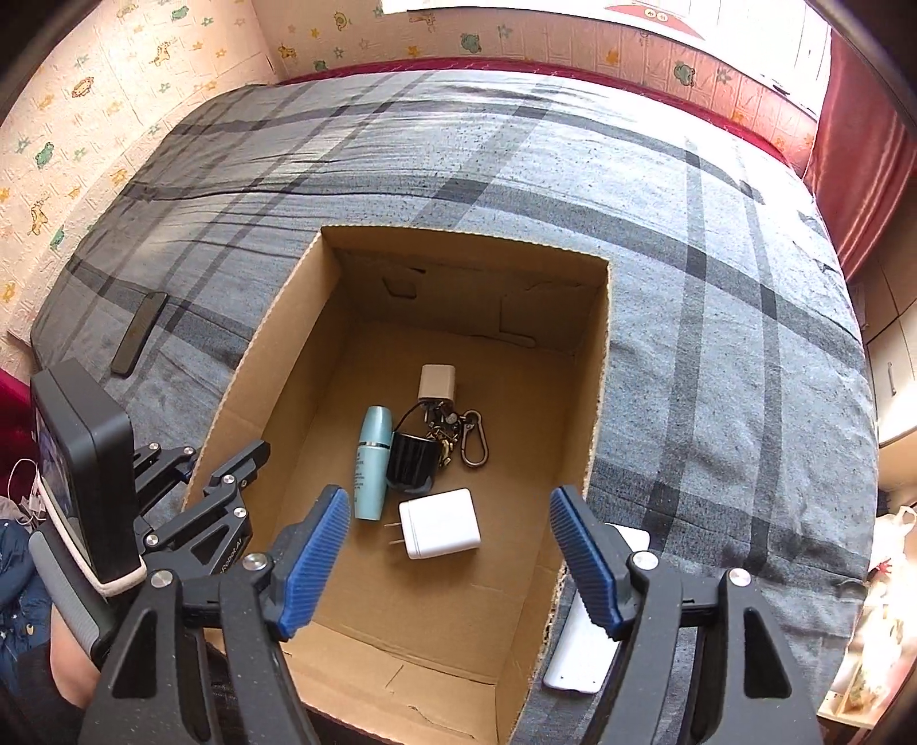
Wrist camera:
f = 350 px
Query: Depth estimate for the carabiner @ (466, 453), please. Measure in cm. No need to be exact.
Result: 27 centimeters.
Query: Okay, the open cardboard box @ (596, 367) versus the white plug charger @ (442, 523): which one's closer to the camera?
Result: The open cardboard box.
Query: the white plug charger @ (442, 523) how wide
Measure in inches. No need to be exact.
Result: 2 inches.
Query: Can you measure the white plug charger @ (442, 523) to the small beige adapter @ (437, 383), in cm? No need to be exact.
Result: 11 centimeters.
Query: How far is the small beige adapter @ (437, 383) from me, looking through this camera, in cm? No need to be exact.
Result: 27 centimeters.
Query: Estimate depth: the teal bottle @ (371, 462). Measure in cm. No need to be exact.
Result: 25 centimeters.
